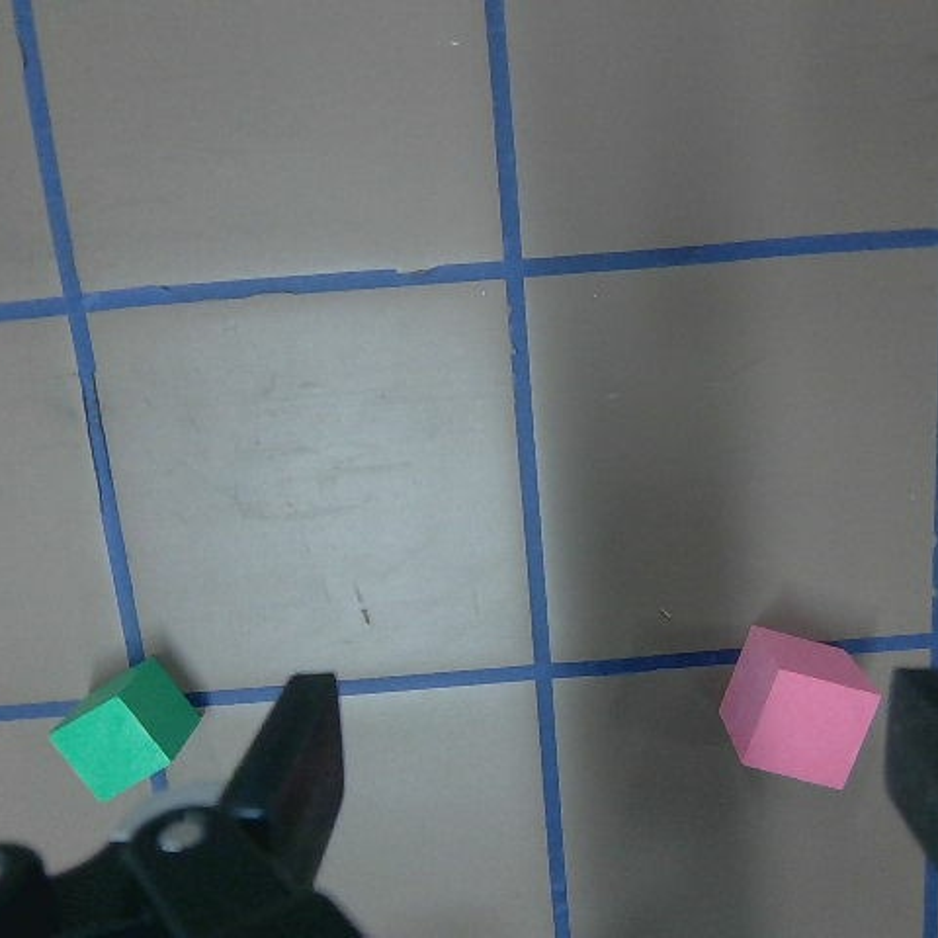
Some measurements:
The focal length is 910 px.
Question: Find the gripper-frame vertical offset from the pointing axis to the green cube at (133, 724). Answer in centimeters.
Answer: 16.8 centimeters down

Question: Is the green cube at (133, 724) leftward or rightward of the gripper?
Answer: Left

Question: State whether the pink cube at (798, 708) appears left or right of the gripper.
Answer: Right

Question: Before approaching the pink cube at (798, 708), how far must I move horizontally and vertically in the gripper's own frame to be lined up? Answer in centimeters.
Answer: 11.6 centimeters right, 15.6 centimeters down

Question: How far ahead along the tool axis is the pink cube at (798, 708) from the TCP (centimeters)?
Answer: About 30.6 centimeters

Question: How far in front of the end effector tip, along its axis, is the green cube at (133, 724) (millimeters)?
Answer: About 302 millimeters

